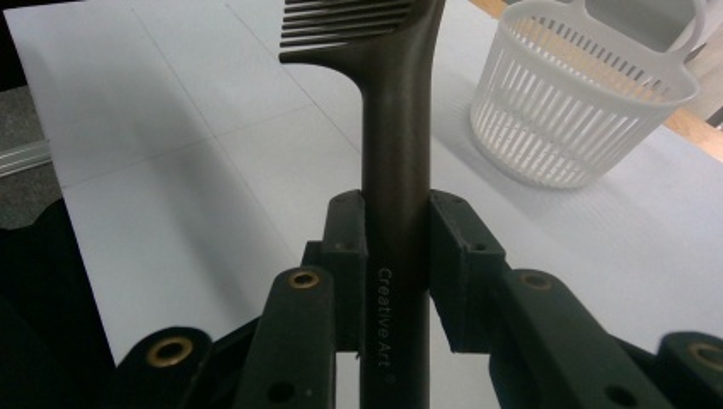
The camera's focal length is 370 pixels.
**Check whether pixel x=534, y=137 lies at a greater depth than pixel x=437, y=101.**
no

**Would pixel x=57, y=353 be more than 40 centimeters from the camera in this shot?**
no

**How much farther from the camera is pixel x=275, y=77 than pixel x=246, y=132? [centimeters] Tell me briefly.**
Relative to the camera, pixel x=275, y=77 is deeper than pixel x=246, y=132 by 4.8 centimeters.

**Between pixel x=647, y=161 and pixel x=74, y=271, what's closest to the camera? Tell me briefly.**
Of the two, pixel x=647, y=161 and pixel x=74, y=271, the one nearest the camera is pixel x=74, y=271.

